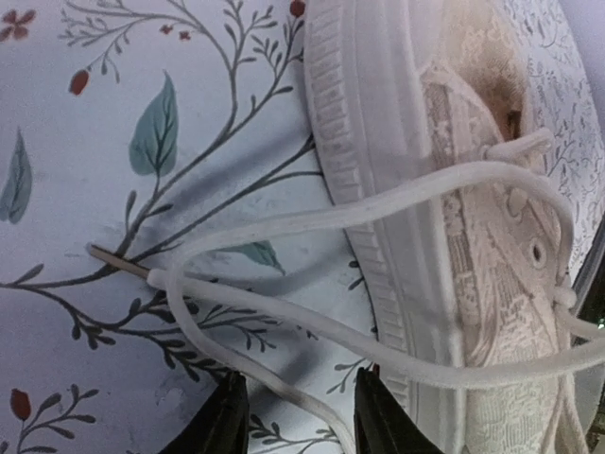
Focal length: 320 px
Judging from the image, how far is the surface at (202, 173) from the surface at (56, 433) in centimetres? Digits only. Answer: 9.8
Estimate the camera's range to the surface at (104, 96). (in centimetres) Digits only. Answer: 7.8
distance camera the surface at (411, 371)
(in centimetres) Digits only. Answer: 9.4
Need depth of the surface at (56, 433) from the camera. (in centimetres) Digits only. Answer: 6.6
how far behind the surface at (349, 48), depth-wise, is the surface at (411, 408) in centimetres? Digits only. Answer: 2.2
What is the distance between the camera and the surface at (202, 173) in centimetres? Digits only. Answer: 9.2
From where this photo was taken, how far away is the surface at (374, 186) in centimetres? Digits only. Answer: 8.6
